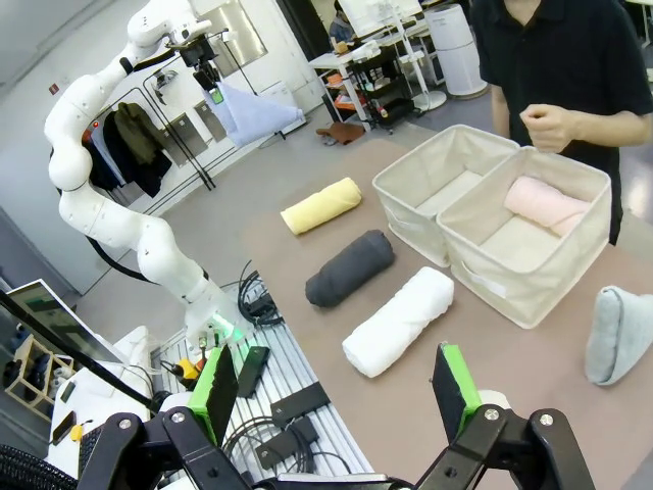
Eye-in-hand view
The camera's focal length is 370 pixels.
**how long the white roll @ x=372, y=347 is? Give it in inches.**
It's about 8.6 in long.

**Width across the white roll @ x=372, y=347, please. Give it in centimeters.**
Close to 7.6 cm.

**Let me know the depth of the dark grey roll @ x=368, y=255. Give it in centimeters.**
76.4 cm.

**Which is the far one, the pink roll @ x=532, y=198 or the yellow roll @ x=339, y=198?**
I'd go with the yellow roll.

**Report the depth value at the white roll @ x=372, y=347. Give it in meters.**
It's 0.590 m away.

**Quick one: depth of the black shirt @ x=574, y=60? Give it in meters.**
The camera is 0.518 m from the black shirt @ x=574, y=60.

